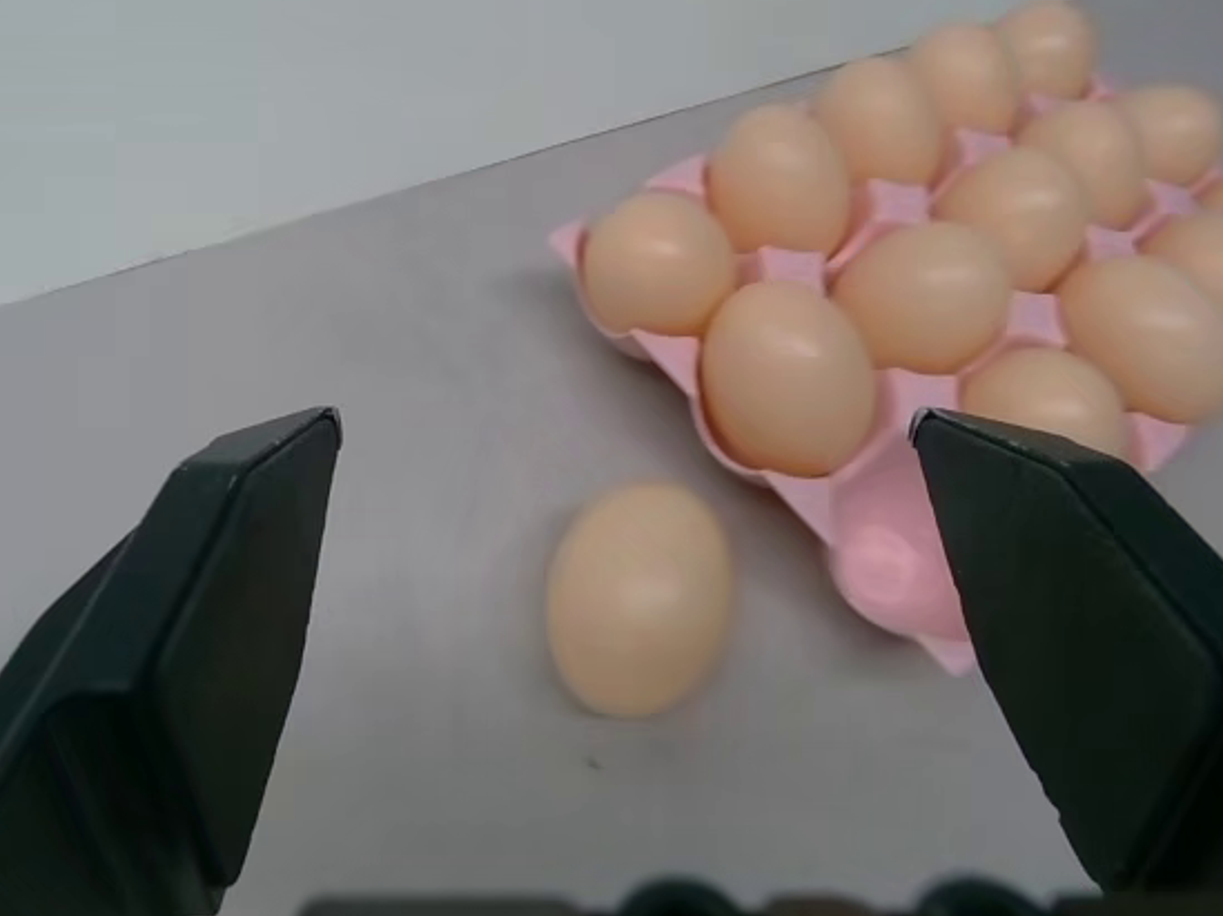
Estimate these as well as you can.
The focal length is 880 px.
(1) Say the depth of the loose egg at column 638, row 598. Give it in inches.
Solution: 6.4 inches
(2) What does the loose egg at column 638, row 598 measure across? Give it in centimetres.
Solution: 3.7 centimetres
